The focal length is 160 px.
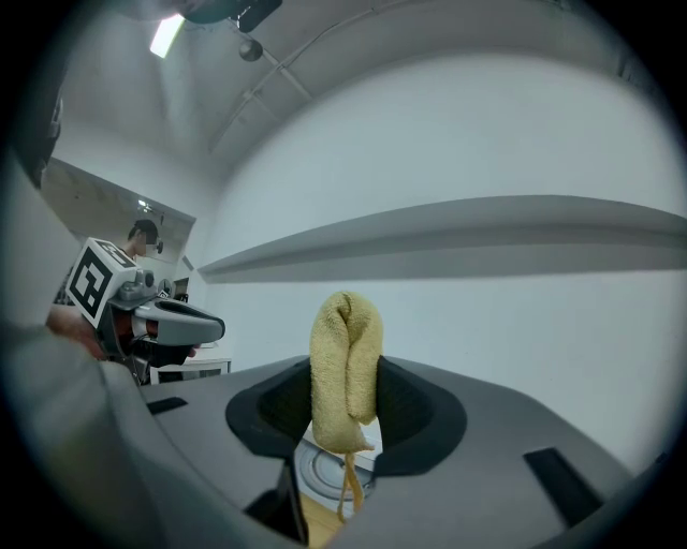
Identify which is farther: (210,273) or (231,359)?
(210,273)

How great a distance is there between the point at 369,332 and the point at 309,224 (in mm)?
544

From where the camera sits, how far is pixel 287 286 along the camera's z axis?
79.1cm

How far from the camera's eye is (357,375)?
0.09 m

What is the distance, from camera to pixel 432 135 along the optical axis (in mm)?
403

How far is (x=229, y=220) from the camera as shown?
1.15 metres

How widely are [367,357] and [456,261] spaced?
0.49 m

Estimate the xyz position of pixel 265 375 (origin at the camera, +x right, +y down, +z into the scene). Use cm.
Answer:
(-3.9, 5.0, 6.7)

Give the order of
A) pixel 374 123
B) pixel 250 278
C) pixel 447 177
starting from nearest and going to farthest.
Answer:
pixel 447 177 → pixel 374 123 → pixel 250 278

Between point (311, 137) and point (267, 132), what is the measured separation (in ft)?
4.19

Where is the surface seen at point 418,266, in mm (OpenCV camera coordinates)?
(236, -23, 503)

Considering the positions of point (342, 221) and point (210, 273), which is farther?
point (210, 273)

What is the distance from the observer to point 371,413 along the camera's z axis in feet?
0.28

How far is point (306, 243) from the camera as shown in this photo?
692 millimetres

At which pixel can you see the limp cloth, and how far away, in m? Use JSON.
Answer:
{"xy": [346, 365], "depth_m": 0.088}

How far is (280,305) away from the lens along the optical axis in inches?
30.93

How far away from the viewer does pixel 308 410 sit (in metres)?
0.09

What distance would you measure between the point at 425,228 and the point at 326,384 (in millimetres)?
523
